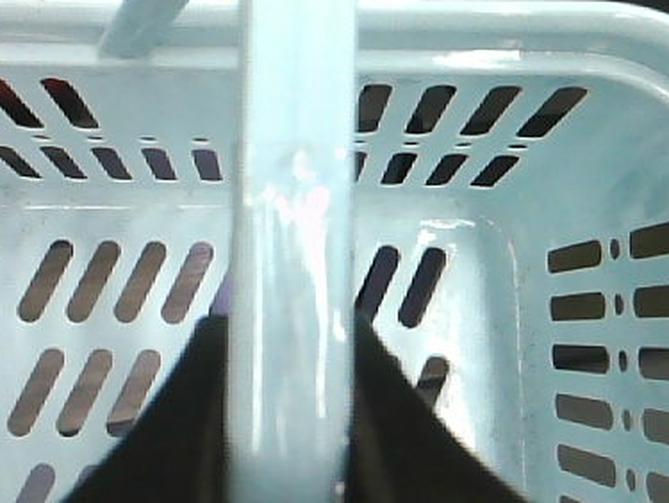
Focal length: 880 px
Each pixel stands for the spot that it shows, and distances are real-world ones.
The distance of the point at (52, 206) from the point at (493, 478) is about 0.286 m.
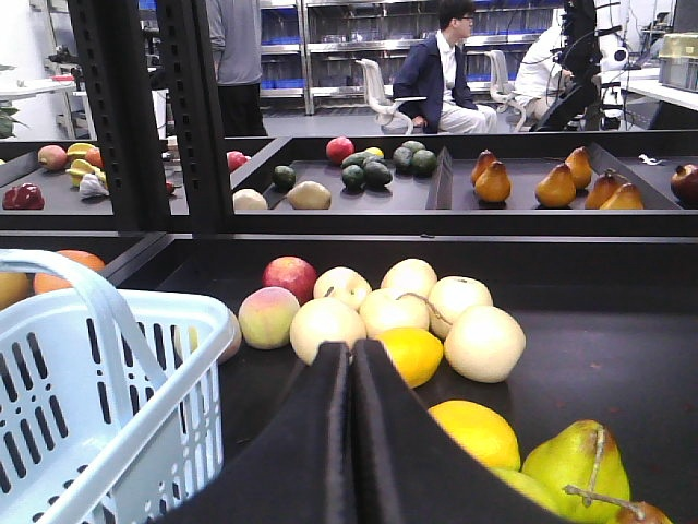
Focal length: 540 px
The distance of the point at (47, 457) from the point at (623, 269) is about 0.740 m.
